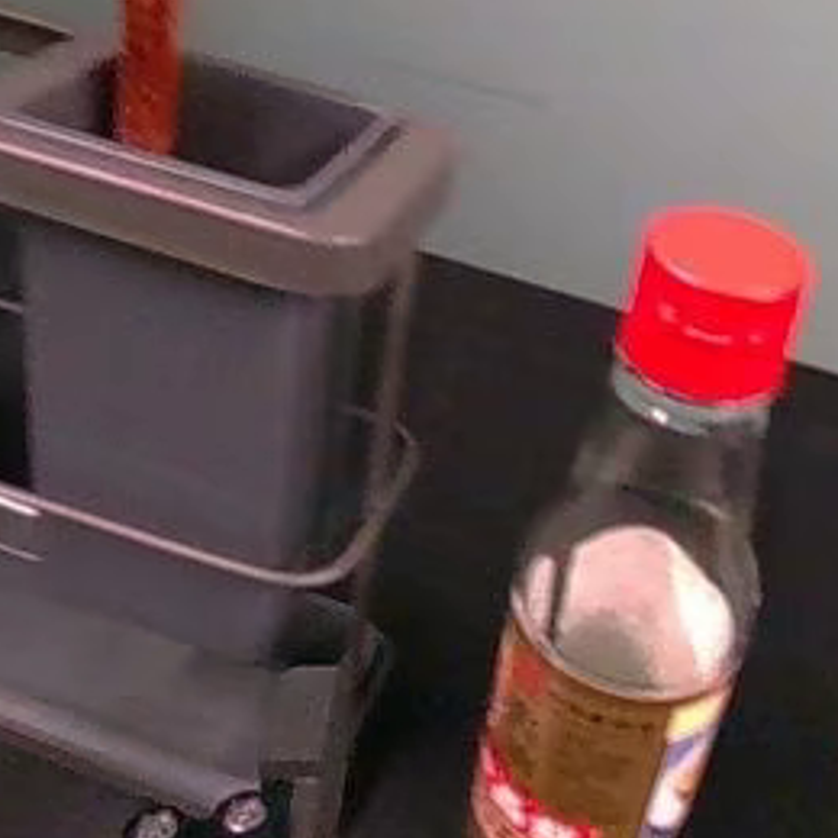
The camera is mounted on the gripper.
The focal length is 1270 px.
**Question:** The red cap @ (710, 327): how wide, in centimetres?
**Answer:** My estimate is 2.7 cm.

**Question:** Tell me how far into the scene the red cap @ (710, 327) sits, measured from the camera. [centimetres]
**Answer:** Close to 20.7 cm.

